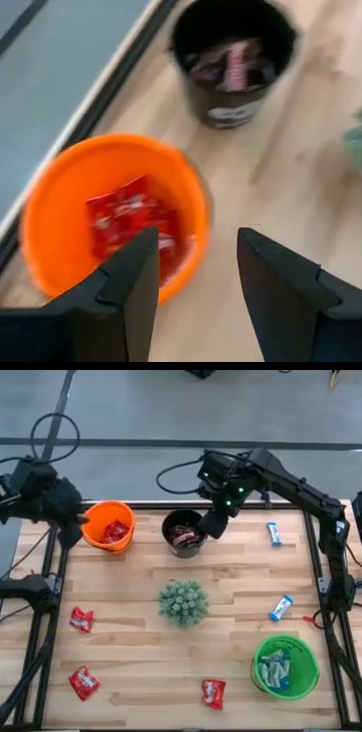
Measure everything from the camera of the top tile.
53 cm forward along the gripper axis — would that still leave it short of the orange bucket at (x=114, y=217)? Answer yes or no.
No.
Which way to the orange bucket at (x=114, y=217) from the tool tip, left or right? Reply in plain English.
To center on the orange bucket at (x=114, y=217), the arm must translate left.
